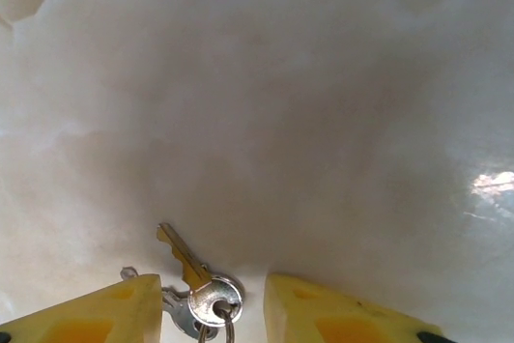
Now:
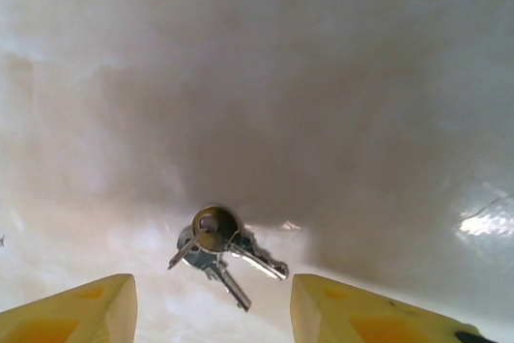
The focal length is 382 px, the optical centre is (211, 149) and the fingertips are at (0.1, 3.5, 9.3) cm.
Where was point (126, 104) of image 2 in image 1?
[96, 171]
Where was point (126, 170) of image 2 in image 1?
[109, 240]
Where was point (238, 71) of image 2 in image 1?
[210, 121]
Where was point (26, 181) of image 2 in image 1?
[7, 260]
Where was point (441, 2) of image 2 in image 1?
[429, 17]
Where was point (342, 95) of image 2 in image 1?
[331, 134]
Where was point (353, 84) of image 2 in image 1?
[342, 121]
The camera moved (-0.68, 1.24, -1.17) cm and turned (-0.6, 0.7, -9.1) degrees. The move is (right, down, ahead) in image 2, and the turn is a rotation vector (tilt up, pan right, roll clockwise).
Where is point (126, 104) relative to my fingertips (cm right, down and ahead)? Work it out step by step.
Same point in image 1: (96, 171)
Lens distortion: small
Without the rotation = (96, 171) rotated by (0.6, -0.7, 9.1) degrees = (89, 148)
Disparity in y = 148 - 104 = 44 px
Pixels from centre = 148 - 149 = -1 px
Depth = (focal length * move down - pixels from centre * move ahead) / disparity = (382 * 1.24 - (-1) * (-1.17)) / 44 = (473.68 - 1.17) / 44 = 472.51 / 44 = 10.7 cm
Right of the camera = (x - centre x) * depth / focal length = (126 - 211) * 10.7 / 382 = -2.4 cm
Down from the camera = (y - centre y) * depth / focal length = (104 - 149) * 10.7 / 382 = -1.3 cm
Offset = (right, down, depth) - fingertips = (-2.4, -1.3, 10.7) - (0.1, 3.5, 9.3) = (-2.5, -4.8, 1.4) cm
Is that point where the fingertips would close? no
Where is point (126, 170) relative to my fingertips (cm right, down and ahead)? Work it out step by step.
Same point in image 1: (109, 240)
Lens distortion: small
Without the rotation = (109, 240) rotated by (0.6, -0.7, 9.1) degrees = (91, 218)
Disparity in y = 218 - 170 = 48 px
Pixels from centre = 218 - 149 = 69 px
Depth = (focal length * move down - pixels from centre * move ahead) / disparity = (382 * 1.24 - 69 * (-1.17)) / 48 = (473.68 - (-80.73)) / 48 = 554.41 / 48 = 11.6 cm
Right of the camera = (x - centre x) * depth / focal length = (126 - 211) * 11.6 / 382 = -2.6 cm
Down from the camera = (y - centre y) * depth / focal length = (170 - 149) * 11.6 / 382 = 0.6 cm
Offset = (right, down, depth) - fingertips = (-2.6, 0.6, 11.6) - (0.1, 3.5, 9.3) = (-2.7, -2.9, 2.3) cm
Is that point where the fingertips would close? no
